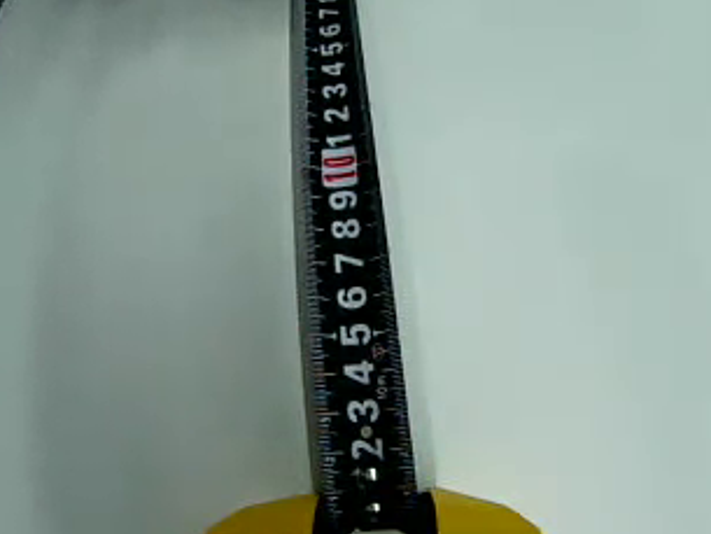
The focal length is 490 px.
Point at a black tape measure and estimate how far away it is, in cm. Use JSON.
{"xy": [353, 343], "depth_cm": 12.0}
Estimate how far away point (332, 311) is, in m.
0.124
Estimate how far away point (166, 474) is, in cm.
13.5
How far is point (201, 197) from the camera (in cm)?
16.4
